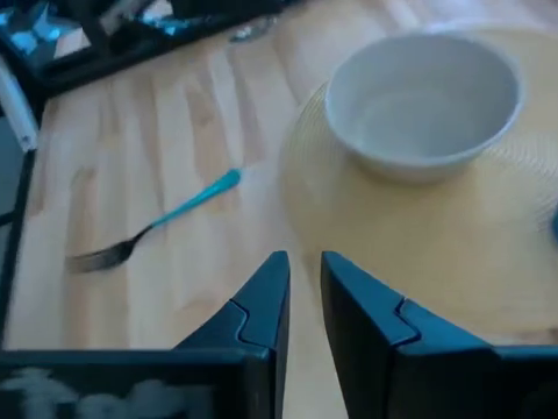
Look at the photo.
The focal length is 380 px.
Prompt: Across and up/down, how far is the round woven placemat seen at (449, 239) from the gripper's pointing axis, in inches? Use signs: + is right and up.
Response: (5.5, -3.4)

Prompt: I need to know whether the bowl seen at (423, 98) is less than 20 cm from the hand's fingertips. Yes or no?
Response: No.

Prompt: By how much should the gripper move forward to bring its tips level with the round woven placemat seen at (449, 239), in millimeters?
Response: 204

